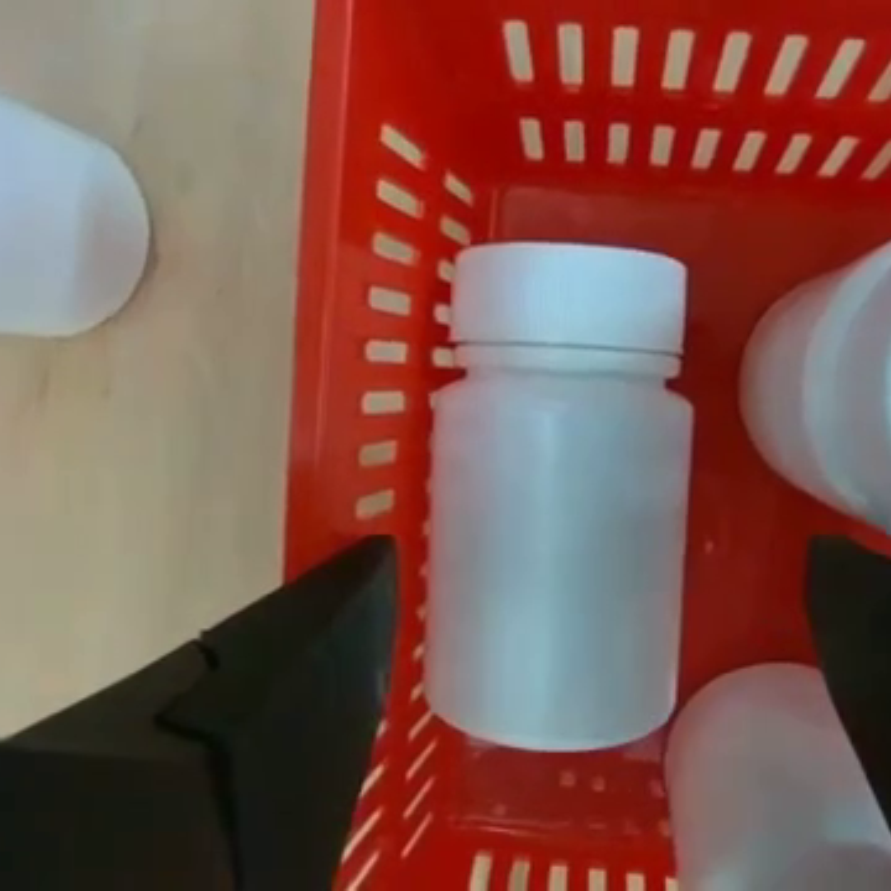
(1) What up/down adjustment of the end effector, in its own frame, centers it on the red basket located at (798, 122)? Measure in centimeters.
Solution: Shift 5.8 centimeters up.
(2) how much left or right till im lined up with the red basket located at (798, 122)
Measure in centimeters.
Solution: Roughly 2.9 centimeters right.
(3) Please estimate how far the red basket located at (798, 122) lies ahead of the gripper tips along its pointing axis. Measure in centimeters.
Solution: Roughly 3.8 centimeters.
